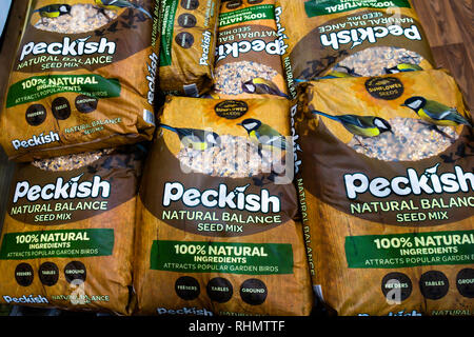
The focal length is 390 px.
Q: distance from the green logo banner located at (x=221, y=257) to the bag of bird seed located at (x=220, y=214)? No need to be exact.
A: 10 centimetres
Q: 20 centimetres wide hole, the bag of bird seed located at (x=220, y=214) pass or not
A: Nope
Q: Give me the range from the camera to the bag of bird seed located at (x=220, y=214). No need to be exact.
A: 89 centimetres
